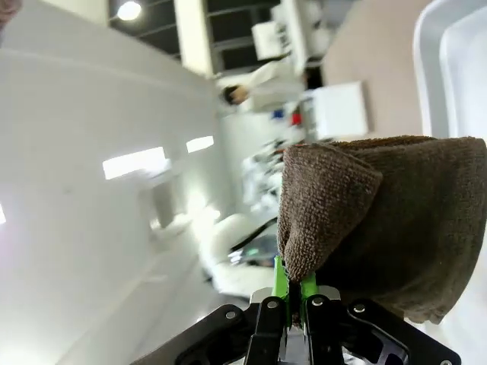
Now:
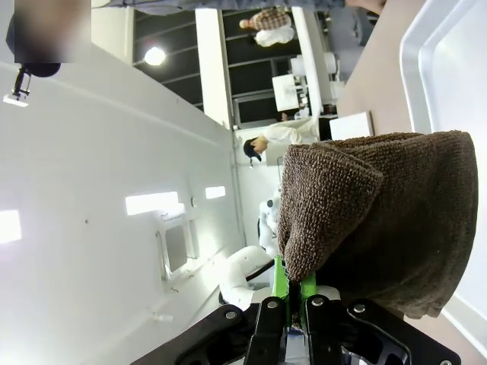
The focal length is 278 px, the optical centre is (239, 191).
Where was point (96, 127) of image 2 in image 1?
[68, 94]
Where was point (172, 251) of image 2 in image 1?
[160, 208]
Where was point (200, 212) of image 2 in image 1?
[186, 166]
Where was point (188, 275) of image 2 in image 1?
[178, 231]
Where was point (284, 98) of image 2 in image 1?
[266, 47]
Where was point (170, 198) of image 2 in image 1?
[154, 154]
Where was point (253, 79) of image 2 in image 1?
[233, 27]
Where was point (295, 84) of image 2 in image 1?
[276, 32]
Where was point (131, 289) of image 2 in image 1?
[120, 255]
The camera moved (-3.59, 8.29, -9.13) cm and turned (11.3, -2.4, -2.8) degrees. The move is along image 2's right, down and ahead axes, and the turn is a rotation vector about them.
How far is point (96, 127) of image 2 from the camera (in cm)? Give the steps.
Same point in image 1: (68, 94)
Lens distortion: too large to triangulate
Estimated depth ≈ 210.0 cm
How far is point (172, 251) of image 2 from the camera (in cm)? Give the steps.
Same point in image 1: (160, 208)
Lens distortion: small
Without the rotation = (160, 208) rotated by (-11.3, 2.4, 2.8) degrees = (168, 260)
Disparity in y = 260 - 251 = 9 px, too small to triangulate
Estimated depth ≈ 313.4 cm
